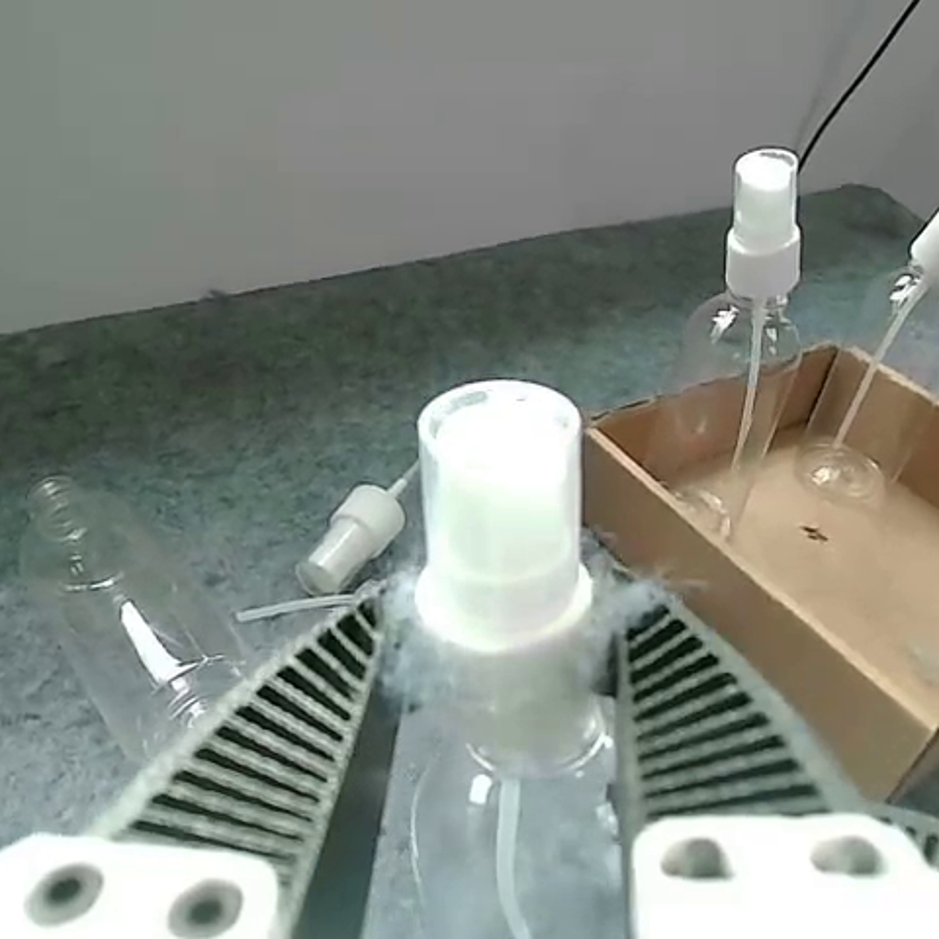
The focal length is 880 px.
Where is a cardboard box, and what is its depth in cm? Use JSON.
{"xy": [906, 625], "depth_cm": 33.1}
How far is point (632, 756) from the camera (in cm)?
9.5
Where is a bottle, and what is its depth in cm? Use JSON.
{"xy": [155, 656], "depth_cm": 28.6}
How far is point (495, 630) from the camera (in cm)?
10.4
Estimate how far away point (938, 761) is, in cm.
27.1
